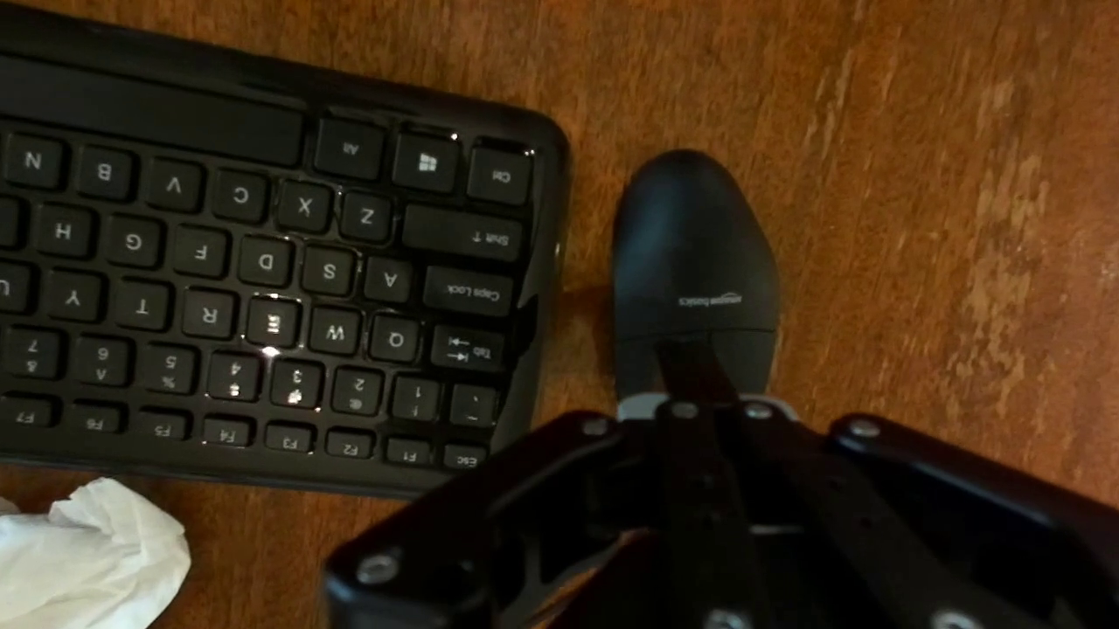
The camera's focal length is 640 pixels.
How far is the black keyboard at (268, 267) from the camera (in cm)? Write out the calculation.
Actual span ≈ 13.4 cm
Edges: (249, 481), (287, 63)
Span in pixels = sqrt((287 - 249)^2 + (481 - 63)^2) = 420 px
Depth = focal length * actual span / span in pixels = 640 * 13.4 / 420 = 20.4 cm
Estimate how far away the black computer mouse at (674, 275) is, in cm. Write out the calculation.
Actual span ≈ 5.8 cm
Edges: (613, 278), (778, 272)
Span in pixels = sqrt((778 - 613)^2 + (278 - 272)^2) = 165 px
Depth = focal length * actual span / span in pixels = 640 * 5.8 / 165 = 22.5 cm
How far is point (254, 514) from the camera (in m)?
0.235
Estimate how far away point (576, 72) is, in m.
0.224
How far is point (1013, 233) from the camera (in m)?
0.260
